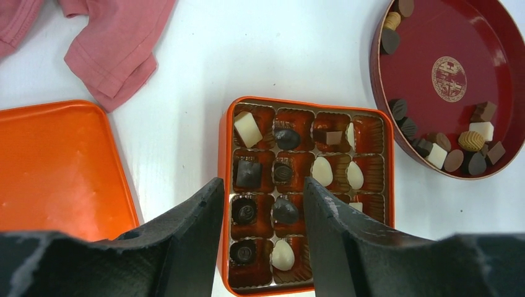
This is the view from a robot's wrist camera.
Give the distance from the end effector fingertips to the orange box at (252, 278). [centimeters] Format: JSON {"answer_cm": 14.7}
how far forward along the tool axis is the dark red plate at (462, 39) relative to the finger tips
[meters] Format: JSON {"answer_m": 0.313}
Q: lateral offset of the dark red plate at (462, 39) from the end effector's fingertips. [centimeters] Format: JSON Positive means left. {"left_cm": -30.9}
